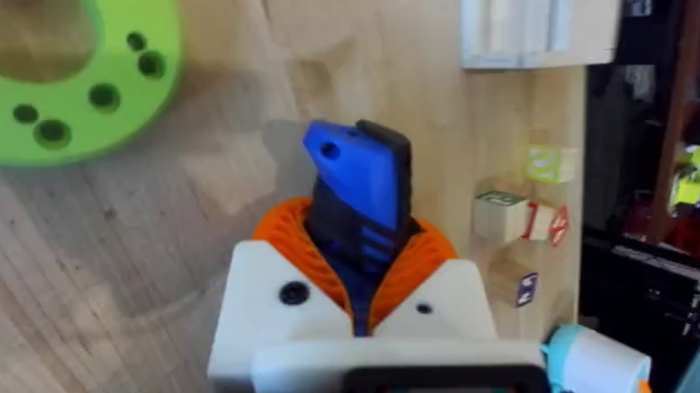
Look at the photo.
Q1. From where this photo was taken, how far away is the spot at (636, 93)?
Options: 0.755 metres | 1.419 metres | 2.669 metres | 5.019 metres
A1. 2.669 metres

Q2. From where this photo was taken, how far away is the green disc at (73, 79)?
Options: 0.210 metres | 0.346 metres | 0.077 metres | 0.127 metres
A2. 0.127 metres

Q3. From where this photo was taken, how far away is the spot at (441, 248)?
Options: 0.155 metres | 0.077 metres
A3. 0.155 metres

